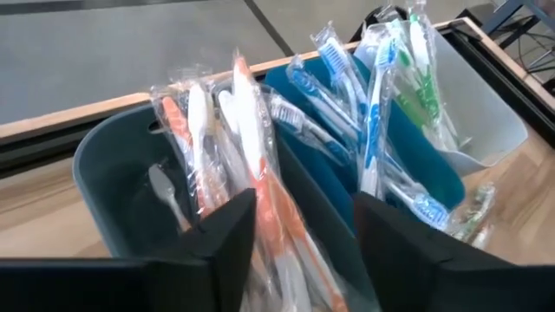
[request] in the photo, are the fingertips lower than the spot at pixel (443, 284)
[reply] No.
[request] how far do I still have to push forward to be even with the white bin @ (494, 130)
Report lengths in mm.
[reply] 236 mm from the fingertips.
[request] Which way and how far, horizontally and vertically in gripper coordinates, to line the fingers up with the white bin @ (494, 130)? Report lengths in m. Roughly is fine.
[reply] The gripper should go 0.25 m right and 0.03 m down.
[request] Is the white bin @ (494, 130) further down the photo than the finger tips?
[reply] No.
